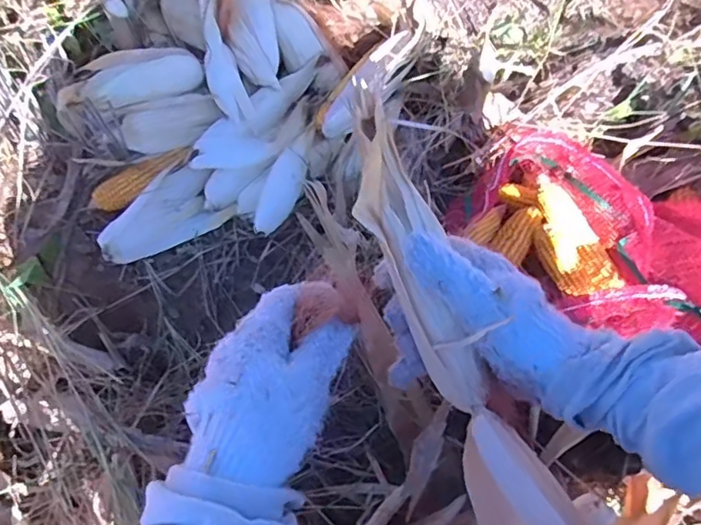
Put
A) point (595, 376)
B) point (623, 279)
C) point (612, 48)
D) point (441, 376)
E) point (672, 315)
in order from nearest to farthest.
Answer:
point (595, 376) < point (441, 376) < point (672, 315) < point (623, 279) < point (612, 48)

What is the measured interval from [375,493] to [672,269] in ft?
1.55

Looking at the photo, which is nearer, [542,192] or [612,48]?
[542,192]

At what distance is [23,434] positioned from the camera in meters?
0.68

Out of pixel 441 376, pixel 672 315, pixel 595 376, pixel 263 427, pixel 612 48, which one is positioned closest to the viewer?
pixel 263 427

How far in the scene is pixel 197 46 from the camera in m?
0.86

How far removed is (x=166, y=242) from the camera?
0.77m

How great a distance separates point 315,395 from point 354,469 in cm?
40.7

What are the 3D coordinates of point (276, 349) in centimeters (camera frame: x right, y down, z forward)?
(-4.4, 5.2, 34.2)

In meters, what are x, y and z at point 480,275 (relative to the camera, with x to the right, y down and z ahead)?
(0.084, 0.008, 0.373)

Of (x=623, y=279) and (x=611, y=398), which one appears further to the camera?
(x=623, y=279)

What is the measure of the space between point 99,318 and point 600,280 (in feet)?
2.19

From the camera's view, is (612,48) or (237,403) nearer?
(237,403)

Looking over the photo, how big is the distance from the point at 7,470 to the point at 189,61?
57.2cm

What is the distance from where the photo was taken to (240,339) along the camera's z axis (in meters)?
0.34

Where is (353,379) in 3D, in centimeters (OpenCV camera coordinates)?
(0.4, 15.1, 74.1)

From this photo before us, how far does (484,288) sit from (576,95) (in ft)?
2.13

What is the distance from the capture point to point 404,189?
38.3cm

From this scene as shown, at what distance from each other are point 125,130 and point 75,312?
255 millimetres

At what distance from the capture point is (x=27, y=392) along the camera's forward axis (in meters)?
0.70

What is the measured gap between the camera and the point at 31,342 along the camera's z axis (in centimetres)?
71.9

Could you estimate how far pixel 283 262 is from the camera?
2.564 ft

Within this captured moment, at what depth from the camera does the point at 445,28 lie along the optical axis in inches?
35.82
